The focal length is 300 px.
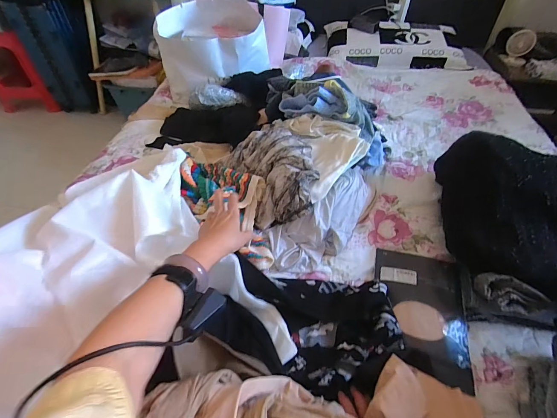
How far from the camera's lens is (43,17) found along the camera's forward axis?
1.48 m

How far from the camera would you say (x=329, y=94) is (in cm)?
71.2

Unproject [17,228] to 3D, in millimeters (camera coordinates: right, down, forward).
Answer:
(-443, 34, 512)

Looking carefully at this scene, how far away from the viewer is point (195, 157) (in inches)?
32.76

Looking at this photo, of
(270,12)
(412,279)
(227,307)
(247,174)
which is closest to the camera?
(227,307)

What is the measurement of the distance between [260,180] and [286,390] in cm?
41.2

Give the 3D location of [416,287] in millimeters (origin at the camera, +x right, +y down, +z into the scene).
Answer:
(279, 160, 612)

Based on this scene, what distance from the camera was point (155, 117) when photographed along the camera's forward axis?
103.0 cm

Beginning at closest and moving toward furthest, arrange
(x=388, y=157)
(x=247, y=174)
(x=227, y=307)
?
(x=227, y=307)
(x=247, y=174)
(x=388, y=157)

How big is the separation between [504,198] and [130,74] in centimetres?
172.7

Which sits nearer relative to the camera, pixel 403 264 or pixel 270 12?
pixel 403 264

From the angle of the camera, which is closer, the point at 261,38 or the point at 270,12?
the point at 261,38

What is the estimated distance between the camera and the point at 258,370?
0.46 m

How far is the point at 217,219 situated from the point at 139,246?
0.466ft

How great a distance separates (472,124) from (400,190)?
495mm

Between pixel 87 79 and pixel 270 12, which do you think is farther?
pixel 87 79

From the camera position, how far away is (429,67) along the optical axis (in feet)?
4.39

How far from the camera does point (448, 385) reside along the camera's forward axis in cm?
48.4

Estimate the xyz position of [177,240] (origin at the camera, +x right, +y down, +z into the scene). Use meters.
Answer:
(-0.197, 0.062, 0.586)

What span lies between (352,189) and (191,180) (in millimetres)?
384

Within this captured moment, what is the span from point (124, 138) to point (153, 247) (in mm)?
541

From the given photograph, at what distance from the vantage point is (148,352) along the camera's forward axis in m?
0.33

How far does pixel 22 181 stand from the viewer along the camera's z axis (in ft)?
5.75
